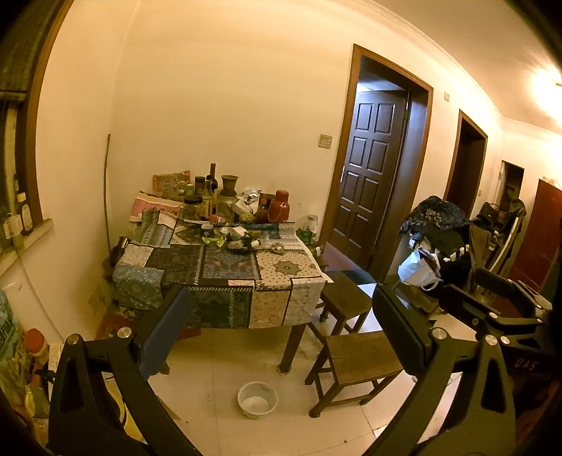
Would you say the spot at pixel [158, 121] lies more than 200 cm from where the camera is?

no

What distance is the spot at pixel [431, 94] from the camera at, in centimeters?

Maybe 119.1 cm.

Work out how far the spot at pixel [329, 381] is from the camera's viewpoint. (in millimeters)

Its depth is about 945 mm.

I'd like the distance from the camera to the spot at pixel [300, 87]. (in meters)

The camera is 1.066 m from the spot at pixel [300, 87].

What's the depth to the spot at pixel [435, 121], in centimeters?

I'd say 130.4 cm.

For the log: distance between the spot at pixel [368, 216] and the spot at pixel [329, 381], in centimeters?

About 154.8 cm.

